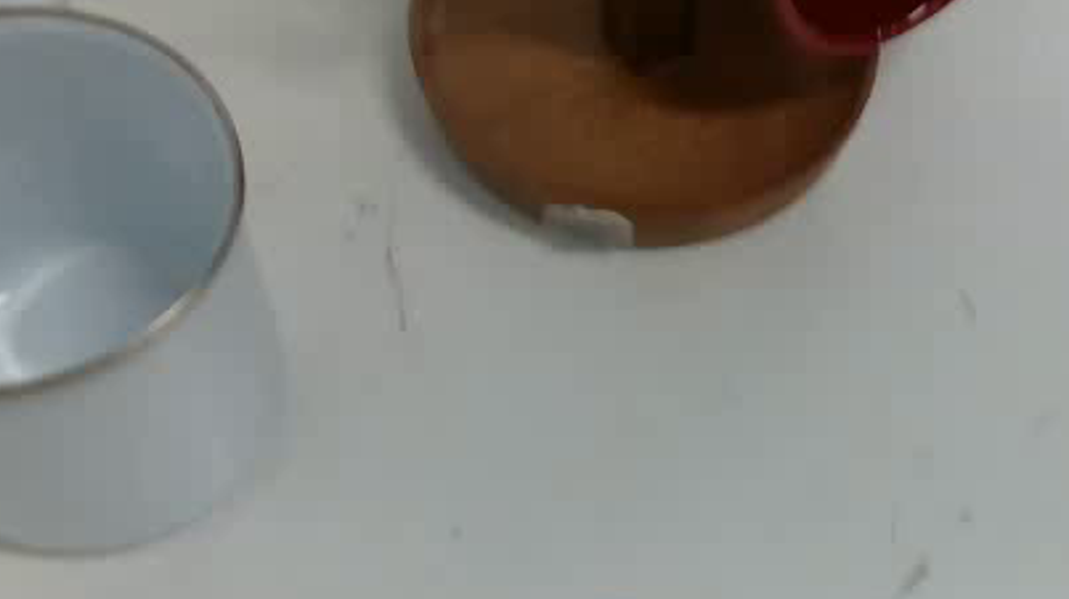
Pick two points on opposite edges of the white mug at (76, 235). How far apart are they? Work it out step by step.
Actual size ≈ 14.0 cm
Opposite edges: (76, 14), (76, 549)
Apparent size = 549 − 14 = 535 px
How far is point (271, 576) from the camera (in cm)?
44.1
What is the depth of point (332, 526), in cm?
44.9
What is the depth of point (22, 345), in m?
0.450
